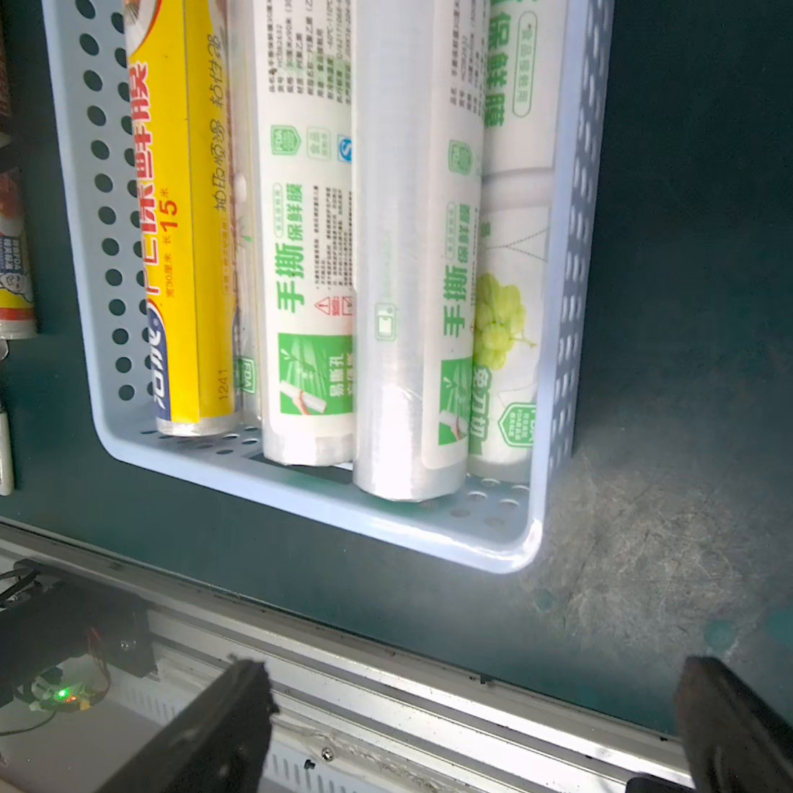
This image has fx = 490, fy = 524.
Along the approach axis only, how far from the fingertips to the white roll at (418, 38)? 127 millimeters
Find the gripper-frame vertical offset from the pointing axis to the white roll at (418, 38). Up: 121 millimeters
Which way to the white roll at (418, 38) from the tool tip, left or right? Left
